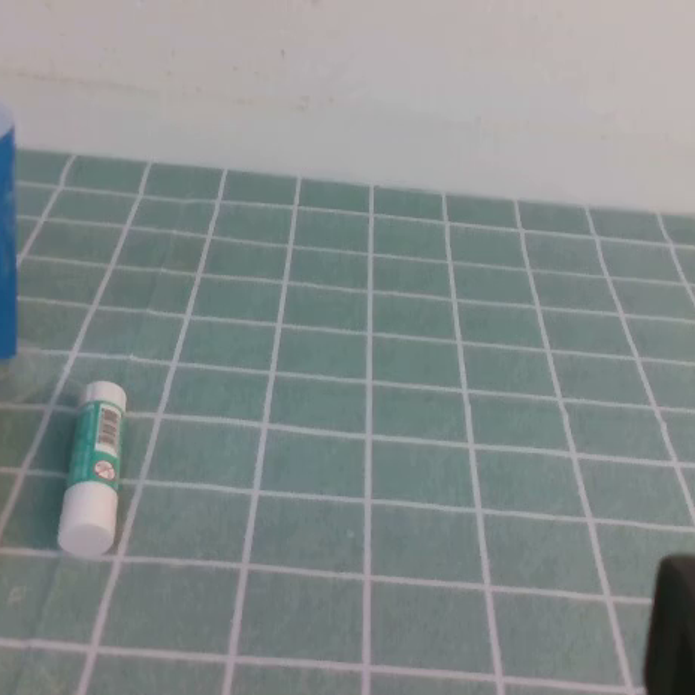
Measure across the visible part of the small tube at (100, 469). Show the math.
True span ~ 1.8 cm
Edges: (70, 466), (119, 472)
Apparent span = sqrt((119 - 70)**2 + (472 - 466)**2) = 49 px
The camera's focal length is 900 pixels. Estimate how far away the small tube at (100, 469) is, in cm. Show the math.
Depth = focal length * true span / apparent span = 900 * 1.8 / 49 = 33.1 cm
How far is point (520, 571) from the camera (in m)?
0.361
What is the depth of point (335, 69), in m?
0.547
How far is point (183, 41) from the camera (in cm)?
53.6
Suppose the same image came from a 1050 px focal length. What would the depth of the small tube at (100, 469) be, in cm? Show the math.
Depth = focal length * true span / apparent span = 1050 * 1.8 / 49 = 38.6 cm
